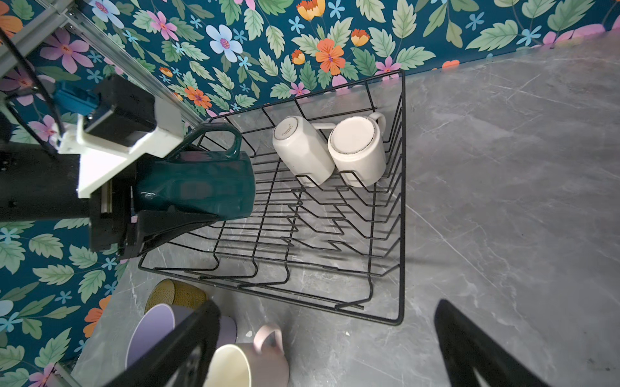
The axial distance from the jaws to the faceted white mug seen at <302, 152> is 27 centimetres.
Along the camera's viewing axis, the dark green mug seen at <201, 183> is 21 centimetres out.
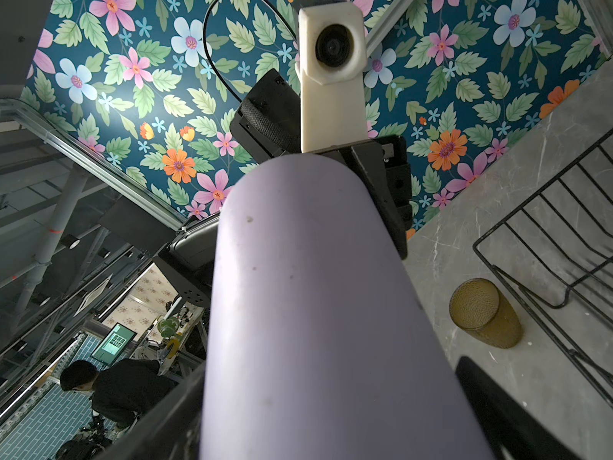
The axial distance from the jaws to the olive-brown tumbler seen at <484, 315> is 19 centimetres.
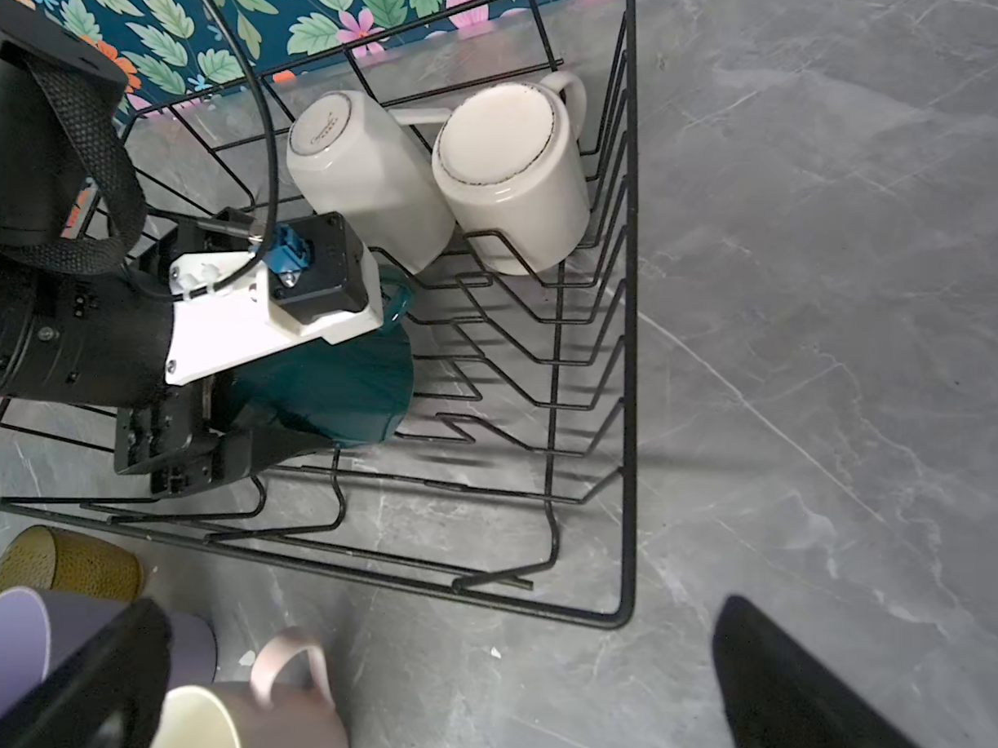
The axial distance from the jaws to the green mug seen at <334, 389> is 17 centimetres.
